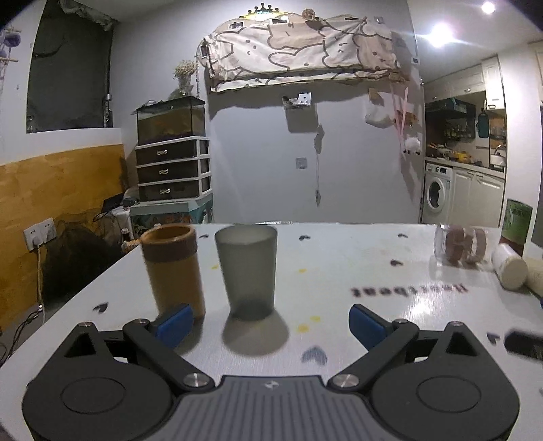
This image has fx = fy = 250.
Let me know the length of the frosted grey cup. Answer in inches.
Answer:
Roughly 4.9 in.
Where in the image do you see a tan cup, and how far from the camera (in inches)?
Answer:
[173, 269], 10.9 in
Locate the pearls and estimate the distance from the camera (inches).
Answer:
Can't see any pearls.
